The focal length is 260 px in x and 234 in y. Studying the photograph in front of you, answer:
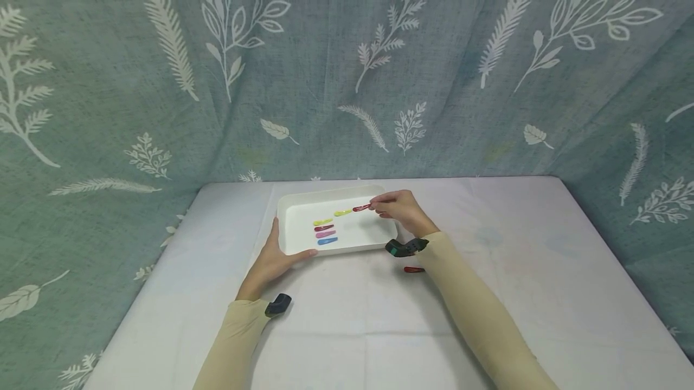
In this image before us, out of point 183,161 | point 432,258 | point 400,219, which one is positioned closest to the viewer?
point 432,258

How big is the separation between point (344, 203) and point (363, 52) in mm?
376

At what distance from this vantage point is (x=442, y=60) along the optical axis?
1.655 ft

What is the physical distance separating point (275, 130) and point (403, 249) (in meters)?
0.434

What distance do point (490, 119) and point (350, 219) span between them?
41.4cm

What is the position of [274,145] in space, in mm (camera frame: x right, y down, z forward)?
(-217, -139, 668)

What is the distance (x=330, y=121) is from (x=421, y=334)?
50.7 cm

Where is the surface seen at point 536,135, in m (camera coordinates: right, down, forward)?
(0.421, -0.154, 0.625)

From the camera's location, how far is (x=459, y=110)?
579 mm

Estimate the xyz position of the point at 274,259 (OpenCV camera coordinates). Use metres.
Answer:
(-0.170, 0.144, 0.521)

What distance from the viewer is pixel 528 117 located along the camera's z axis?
59.2 centimetres

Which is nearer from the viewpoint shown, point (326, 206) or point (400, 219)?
point (400, 219)

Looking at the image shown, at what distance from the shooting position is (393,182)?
2.385ft

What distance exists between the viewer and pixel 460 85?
0.539 meters

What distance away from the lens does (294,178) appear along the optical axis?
746mm

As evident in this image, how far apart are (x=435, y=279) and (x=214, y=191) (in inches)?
25.31

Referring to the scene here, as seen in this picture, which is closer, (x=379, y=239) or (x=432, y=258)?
(x=432, y=258)

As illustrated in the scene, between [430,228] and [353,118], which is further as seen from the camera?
[353,118]

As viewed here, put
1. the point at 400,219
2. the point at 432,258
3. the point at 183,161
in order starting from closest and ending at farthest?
the point at 432,258 < the point at 400,219 < the point at 183,161

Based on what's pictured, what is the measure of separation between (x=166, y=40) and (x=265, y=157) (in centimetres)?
32.9

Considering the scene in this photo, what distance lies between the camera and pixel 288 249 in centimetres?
59.9

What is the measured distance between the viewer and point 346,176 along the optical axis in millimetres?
739

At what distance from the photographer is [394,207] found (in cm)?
50.1
